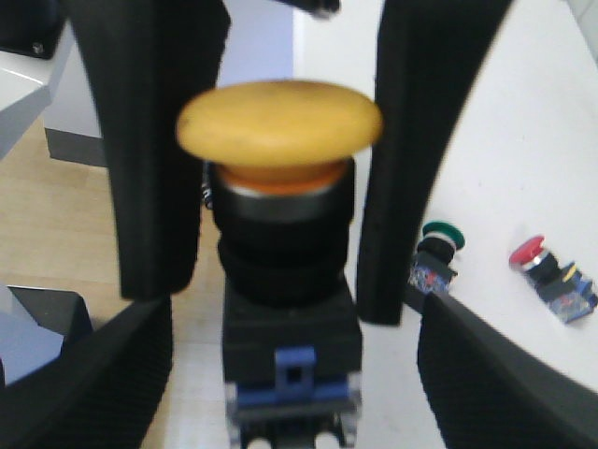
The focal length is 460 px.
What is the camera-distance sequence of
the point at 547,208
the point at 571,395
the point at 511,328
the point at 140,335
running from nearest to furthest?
the point at 571,395 → the point at 140,335 → the point at 511,328 → the point at 547,208

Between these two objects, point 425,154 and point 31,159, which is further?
point 31,159

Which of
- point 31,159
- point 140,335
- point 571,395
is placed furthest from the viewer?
point 31,159

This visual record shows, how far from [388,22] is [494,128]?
45.9 cm

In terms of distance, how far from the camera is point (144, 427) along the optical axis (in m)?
0.099

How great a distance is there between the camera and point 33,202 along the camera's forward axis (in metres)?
1.062

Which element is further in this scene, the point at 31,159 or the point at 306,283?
the point at 31,159

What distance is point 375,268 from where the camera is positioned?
99mm

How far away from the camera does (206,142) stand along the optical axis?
0.269 feet

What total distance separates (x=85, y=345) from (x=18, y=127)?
0.346 m

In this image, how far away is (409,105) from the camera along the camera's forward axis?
0.276ft

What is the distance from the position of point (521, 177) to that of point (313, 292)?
0.444 meters

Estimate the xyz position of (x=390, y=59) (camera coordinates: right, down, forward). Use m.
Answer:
(0.017, -0.028, 0.084)

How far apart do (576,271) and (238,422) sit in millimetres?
408

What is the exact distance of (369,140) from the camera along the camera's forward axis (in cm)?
8.7

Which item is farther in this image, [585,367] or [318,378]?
[585,367]

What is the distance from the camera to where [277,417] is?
0.335 feet

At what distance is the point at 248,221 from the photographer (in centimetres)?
8.9

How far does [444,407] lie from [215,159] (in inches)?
2.89

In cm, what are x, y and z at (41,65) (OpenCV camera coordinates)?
(-20.3, -11.8, 37.0)

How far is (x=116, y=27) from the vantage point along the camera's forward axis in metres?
0.083

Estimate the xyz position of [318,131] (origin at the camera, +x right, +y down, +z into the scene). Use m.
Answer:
(0.004, -0.014, 0.081)

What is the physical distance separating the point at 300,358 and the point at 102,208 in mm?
1109
